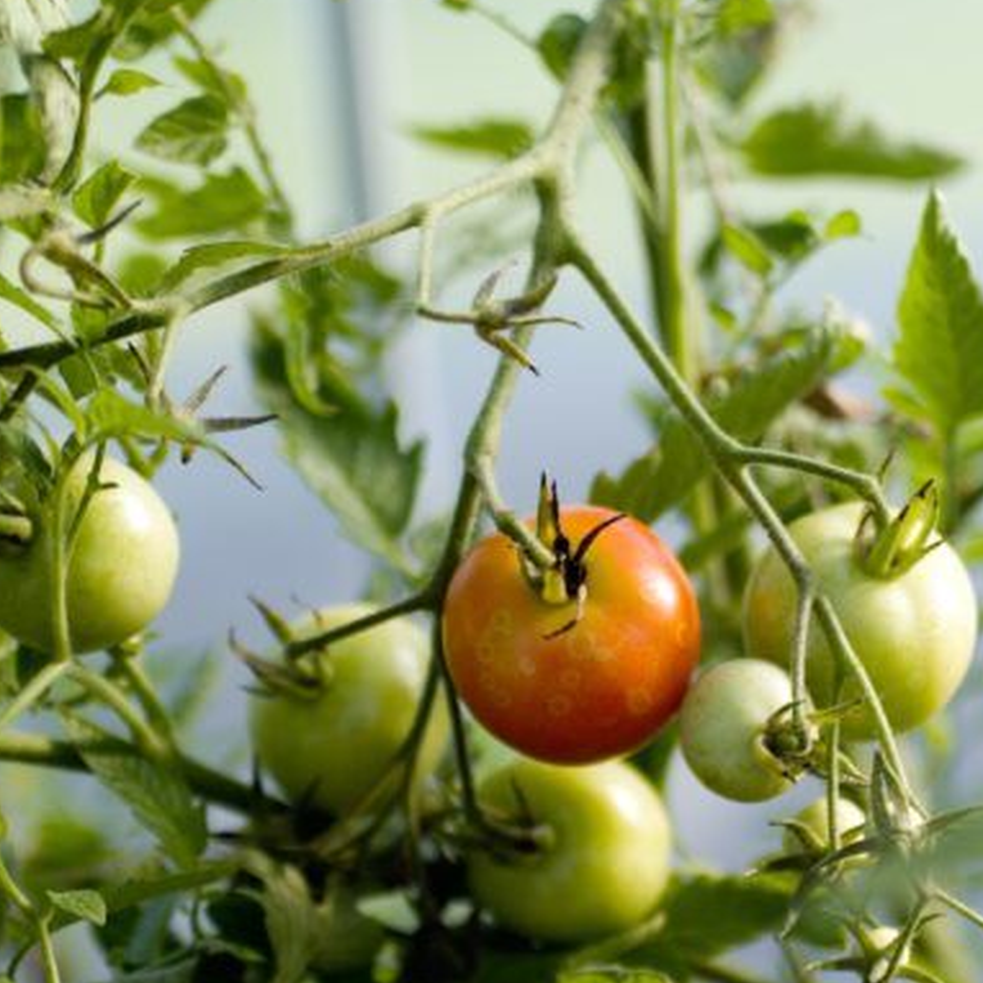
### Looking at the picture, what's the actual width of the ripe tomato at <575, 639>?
Side to side, the width of the ripe tomato at <575, 639> is about 5.4 centimetres.

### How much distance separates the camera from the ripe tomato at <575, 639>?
The ripe tomato at <575, 639> is at a depth of 64.6 centimetres.

